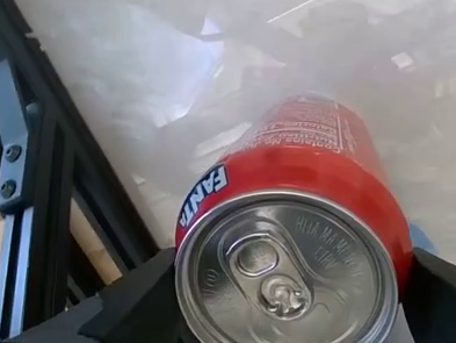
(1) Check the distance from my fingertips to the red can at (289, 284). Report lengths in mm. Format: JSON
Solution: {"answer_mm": 23}
